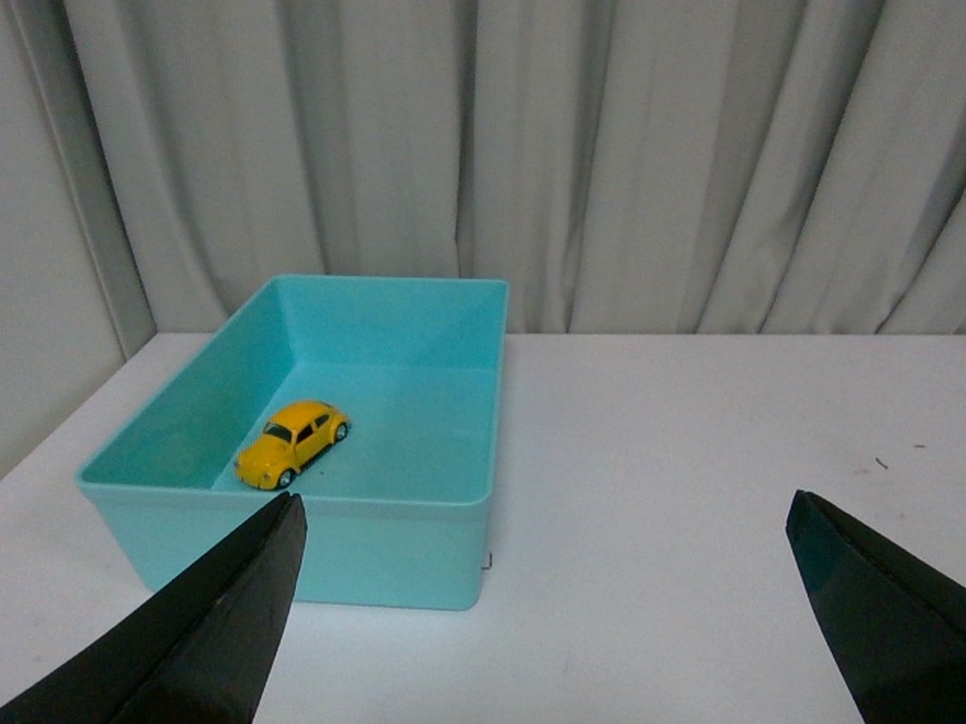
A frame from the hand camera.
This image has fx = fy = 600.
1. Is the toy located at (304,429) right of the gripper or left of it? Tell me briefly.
Looks like left.
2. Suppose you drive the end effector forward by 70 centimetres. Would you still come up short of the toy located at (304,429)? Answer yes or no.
No
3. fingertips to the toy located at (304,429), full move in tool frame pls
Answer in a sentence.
It's 14.9 centimetres to the left, 20.8 centimetres down and 31.1 centimetres forward in the gripper's frame.
